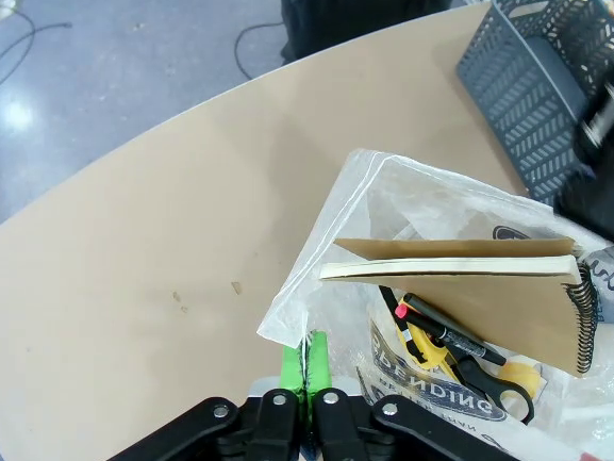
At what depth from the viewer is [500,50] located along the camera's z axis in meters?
0.293

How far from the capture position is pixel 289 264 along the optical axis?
0.365 metres

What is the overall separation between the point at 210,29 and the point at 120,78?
0.426 m

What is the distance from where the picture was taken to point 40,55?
4.574 feet

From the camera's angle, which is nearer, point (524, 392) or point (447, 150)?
point (524, 392)

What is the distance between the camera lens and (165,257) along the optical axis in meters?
0.355

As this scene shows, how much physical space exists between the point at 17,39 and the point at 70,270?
76.73 inches

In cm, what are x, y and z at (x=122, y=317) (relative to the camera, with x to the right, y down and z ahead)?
(-17.9, 8.3, 33.9)

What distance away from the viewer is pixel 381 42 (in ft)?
1.395

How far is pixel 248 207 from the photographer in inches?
14.68

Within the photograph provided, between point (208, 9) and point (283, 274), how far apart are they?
156.3cm

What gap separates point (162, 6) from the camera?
1.466m

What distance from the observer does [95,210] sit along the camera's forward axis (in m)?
0.357

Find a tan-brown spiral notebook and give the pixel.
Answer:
[453,289]

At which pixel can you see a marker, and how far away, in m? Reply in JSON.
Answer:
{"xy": [442, 329], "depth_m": 0.268}

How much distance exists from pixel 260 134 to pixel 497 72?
0.247m

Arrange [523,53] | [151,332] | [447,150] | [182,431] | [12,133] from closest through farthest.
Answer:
1. [182,431]
2. [523,53]
3. [151,332]
4. [447,150]
5. [12,133]

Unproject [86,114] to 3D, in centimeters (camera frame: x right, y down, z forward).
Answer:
(-89.4, -47.8, 134.7)

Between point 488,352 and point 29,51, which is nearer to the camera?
point 488,352
